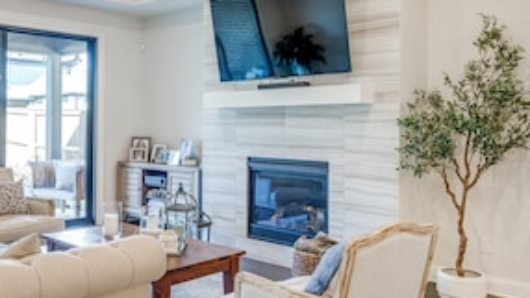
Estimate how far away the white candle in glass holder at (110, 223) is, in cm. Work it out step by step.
Opposite edges: (111, 201), (111, 240)
Actual size: about 27.8 cm
Size in the image = 240 - 201 = 39 px
Focal length: about 550 px
Distance = focal length * actual size / size in the image = 550 * 27.8 / 39 = 392.1 cm
